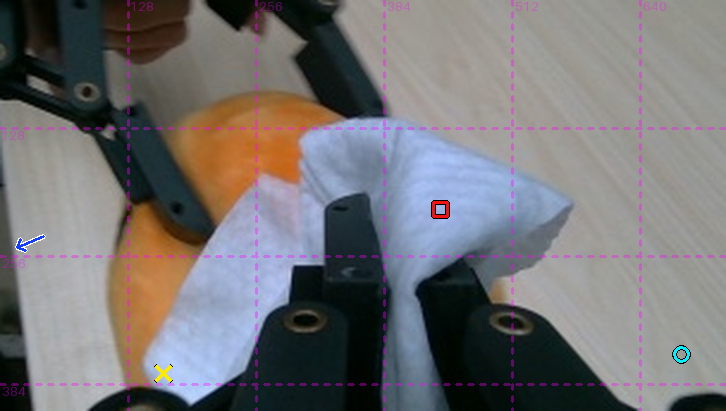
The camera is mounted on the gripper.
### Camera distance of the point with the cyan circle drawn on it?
The camera is 23.5 centimeters from the point with the cyan circle drawn on it.

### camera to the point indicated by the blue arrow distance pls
Roughly 21.4 centimeters.

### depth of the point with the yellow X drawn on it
10.5 centimeters.

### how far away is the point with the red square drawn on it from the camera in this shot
9.2 centimeters, roughly.

